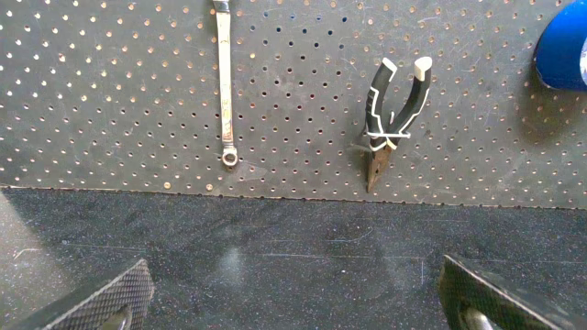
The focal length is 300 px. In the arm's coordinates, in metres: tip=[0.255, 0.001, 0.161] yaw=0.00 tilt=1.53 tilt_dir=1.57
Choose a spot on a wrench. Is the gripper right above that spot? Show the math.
Wrench: pixel (225, 83)
Where the gripper would land: below the image
Error right in the image ≈ -0.082 m
Error up in the image ≈ 0.248 m
Image right, in the arm's axes = (cos(yaw), sin(yaw)) = (cos(0.00), sin(0.00)) = (1.000, 0.000)
Image up, in the arm's axes = (-sin(yaw), cos(yaw)) = (0.000, 1.000)
Move = error right * image right + error up * image up = -0.082 * (1.000, 0.000) + 0.248 * (0.000, 1.000) = (-0.082, 0.248) m
Goal = tip + move = (0.255, 0.001) + (-0.082, 0.248) = (0.173, 0.249) m
Length of the move = sqrt((-0.082)^2 + 0.248^2) = 0.261 m
Lined up (within 0.02 m)? 0.261 >= 0.02, so no
